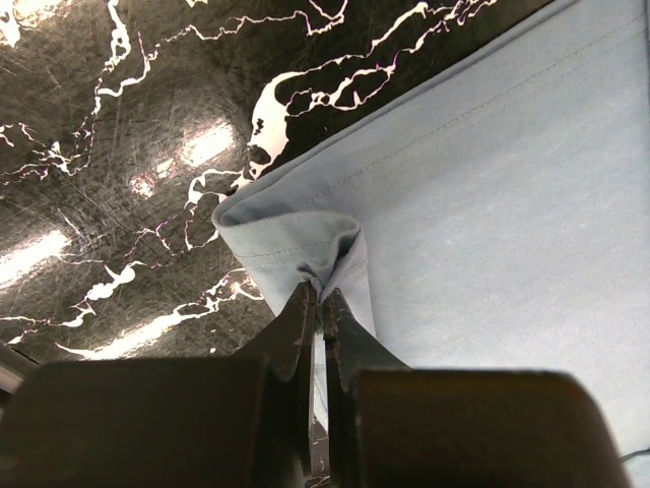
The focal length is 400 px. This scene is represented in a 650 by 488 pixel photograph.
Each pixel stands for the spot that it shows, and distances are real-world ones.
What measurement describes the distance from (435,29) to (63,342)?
0.732ft

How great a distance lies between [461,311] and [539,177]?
0.271ft

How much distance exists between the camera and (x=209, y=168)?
15.8 cm

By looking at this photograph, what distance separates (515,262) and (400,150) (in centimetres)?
9.3

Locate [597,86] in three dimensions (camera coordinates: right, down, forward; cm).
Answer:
(10.9, -6.5, 15.7)

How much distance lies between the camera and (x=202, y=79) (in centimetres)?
14.0

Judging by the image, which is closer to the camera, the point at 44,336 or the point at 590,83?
the point at 590,83

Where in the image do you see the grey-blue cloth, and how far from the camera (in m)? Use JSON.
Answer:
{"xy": [489, 204], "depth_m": 0.183}

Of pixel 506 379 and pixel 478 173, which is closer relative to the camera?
pixel 506 379

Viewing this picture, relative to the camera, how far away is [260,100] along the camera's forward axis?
14.6cm

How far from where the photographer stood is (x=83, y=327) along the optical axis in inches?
7.76

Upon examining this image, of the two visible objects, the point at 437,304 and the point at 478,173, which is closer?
the point at 478,173

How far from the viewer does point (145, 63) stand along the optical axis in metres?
0.14

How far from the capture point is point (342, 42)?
0.14 meters

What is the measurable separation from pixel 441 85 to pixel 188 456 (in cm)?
15.4

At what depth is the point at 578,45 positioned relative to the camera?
0.485 ft

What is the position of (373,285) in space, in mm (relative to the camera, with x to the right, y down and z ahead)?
(24, 19, 202)

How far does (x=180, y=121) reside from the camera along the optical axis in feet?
0.48
